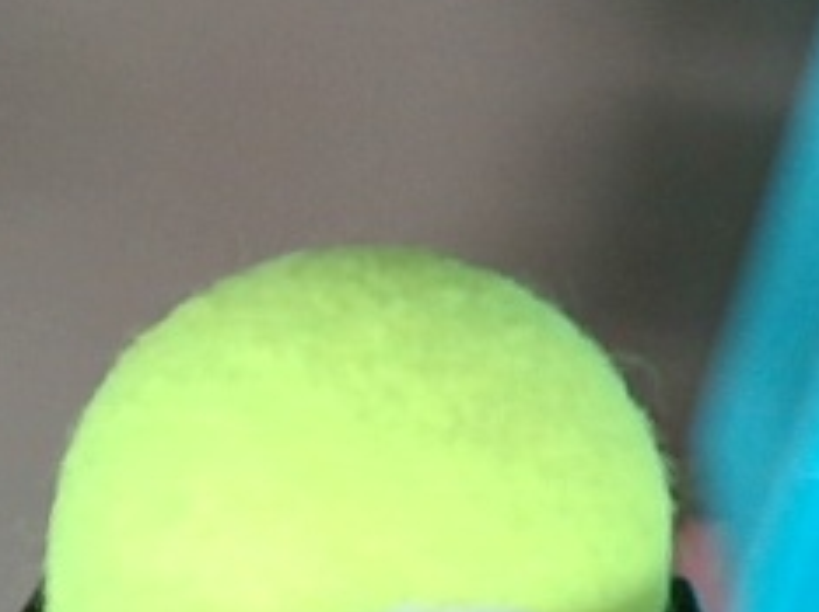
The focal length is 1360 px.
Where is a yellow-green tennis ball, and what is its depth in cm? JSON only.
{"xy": [362, 536], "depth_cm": 11.6}
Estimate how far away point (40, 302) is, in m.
0.412
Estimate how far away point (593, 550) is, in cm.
12.3
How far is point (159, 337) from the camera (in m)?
0.136
